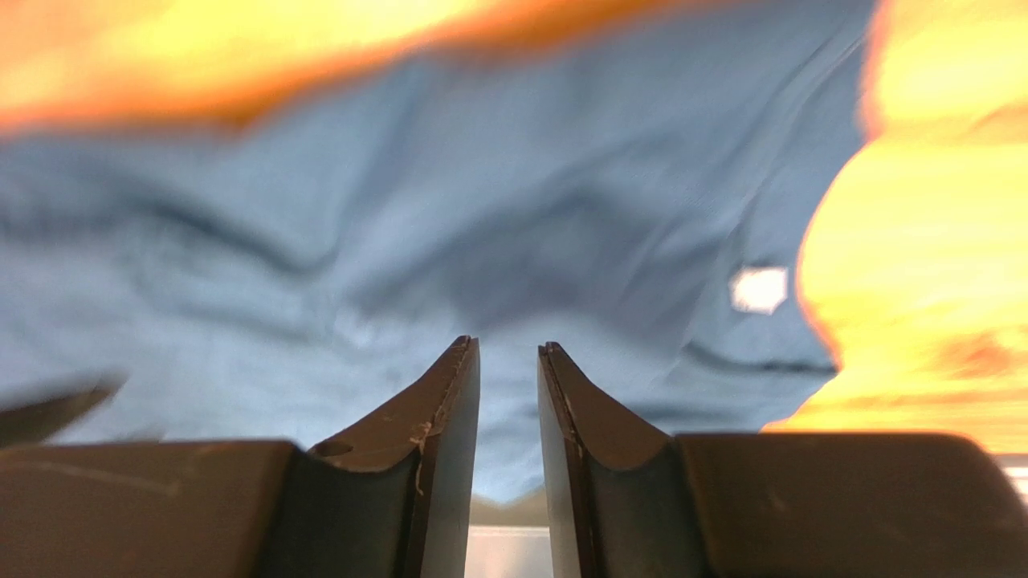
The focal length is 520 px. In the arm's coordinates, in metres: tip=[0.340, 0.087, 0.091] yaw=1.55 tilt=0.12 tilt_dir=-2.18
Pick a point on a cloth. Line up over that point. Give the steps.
Cloth: pixel (526, 205)
Where the gripper would land: (526, 189)
Gap right in the image ≈ 0.000 m
Gap up in the image ≈ -0.008 m
Image right, in the arm's axes = (cos(yaw), sin(yaw)) = (cos(1.55), sin(1.55)) = (0.021, 1.000)
Image up, in the arm's axes = (-sin(yaw), cos(yaw)) = (-1.000, 0.021)
Move = gap right · image right + gap up · image up = 0.000 · (0.021, 1.000) + (-0.008) · (-1.000, 0.021) = (0.008, 0.000) m
New position = tip + move = (0.340, 0.087) + (0.008, 0.000) = (0.348, 0.087) m
Distance to move = √(0.008² + 0.000²) = 0.008 m
Already lined up (within 0.02 m)? 0.008 < 0.02, so yes
